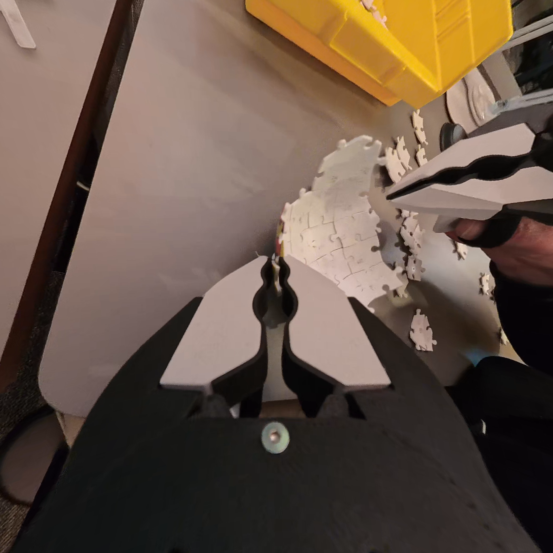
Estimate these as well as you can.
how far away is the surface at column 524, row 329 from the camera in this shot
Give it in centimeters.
30.1 cm.
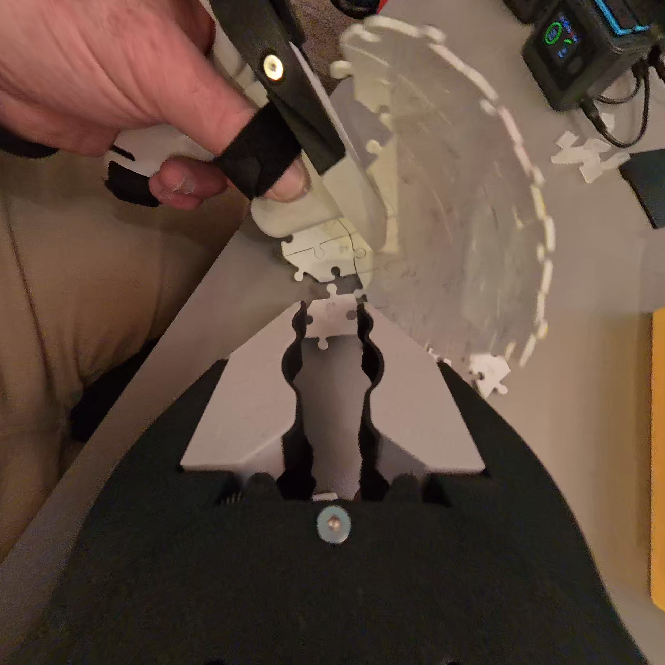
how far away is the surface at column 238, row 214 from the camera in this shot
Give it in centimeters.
21.1 cm.
